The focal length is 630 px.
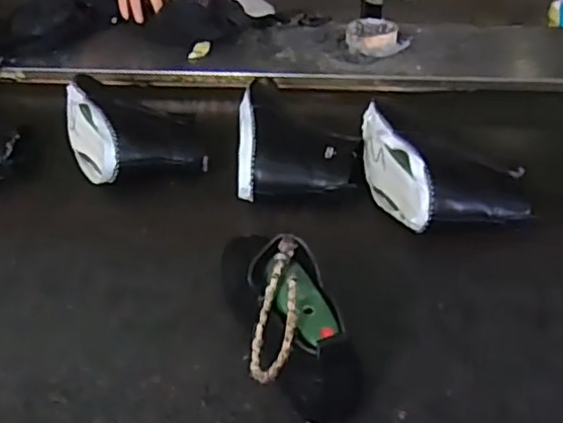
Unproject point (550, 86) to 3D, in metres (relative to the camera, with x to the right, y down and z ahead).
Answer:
(0.413, -0.192, 0.972)

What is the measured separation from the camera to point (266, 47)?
111.2 cm

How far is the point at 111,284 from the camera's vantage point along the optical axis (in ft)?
2.292

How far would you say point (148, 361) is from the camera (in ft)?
1.996

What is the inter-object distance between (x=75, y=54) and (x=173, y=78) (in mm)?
204

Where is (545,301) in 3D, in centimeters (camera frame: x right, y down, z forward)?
(27.5, 9.3, 66.0)

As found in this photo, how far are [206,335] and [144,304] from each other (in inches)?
3.69

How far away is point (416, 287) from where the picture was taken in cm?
65.7

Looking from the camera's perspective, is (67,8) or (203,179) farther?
(67,8)

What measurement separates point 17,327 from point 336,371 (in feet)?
1.126

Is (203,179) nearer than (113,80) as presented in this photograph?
Yes

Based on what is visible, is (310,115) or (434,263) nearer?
(434,263)

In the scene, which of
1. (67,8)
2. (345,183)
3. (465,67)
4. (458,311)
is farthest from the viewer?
(67,8)

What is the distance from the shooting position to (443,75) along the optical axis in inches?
39.53

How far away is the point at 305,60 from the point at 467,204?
0.451 metres

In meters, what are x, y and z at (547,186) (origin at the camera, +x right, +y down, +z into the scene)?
(0.328, -0.031, 0.781)

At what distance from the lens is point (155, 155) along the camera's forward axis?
0.814 m

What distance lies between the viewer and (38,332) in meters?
0.642

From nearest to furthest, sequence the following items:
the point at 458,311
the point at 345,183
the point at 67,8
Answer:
the point at 458,311
the point at 345,183
the point at 67,8

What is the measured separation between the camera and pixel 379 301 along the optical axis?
0.638m

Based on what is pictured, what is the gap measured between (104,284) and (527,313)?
17.71 inches

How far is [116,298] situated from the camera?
684mm

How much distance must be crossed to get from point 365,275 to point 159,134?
1.112ft
